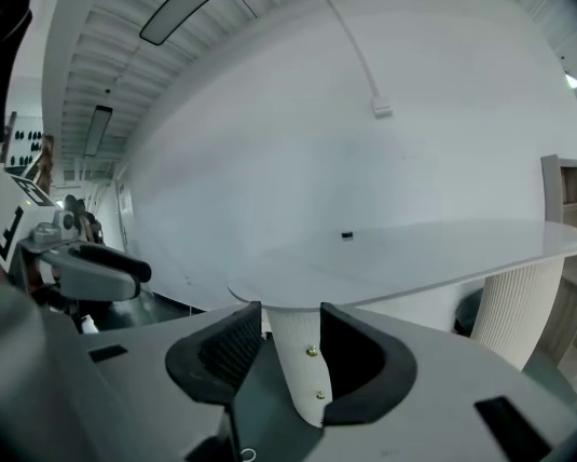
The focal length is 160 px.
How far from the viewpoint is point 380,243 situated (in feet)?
1.673

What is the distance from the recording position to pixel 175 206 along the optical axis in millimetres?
1332

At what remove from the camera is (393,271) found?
0.301m

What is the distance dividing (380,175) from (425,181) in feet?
0.737

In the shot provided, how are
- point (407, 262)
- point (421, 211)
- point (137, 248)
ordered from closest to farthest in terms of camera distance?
point (407, 262) → point (421, 211) → point (137, 248)

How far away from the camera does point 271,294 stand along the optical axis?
312 mm

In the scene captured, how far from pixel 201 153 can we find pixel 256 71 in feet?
2.383

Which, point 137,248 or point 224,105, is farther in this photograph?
point 137,248

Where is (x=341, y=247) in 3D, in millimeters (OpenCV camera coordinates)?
(185, 60, 556)

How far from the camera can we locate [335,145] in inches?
29.12

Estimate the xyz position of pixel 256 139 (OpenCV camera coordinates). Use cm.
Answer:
(-20.0, -55.9, 90.3)

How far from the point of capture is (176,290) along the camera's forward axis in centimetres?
162.0

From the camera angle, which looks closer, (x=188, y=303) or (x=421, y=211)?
(x=421, y=211)

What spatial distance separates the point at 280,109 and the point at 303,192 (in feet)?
1.708

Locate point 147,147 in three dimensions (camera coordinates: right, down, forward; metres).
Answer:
(-1.715, -0.991, 1.455)

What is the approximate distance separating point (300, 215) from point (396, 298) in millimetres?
688

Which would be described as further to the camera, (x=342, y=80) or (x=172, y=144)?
(x=172, y=144)

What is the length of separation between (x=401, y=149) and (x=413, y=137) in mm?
90

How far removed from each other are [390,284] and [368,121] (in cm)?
77.8

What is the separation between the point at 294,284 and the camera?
13.35 inches

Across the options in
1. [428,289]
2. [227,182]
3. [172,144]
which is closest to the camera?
[428,289]

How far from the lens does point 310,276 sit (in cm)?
36.5

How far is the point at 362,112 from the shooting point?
0.657 metres
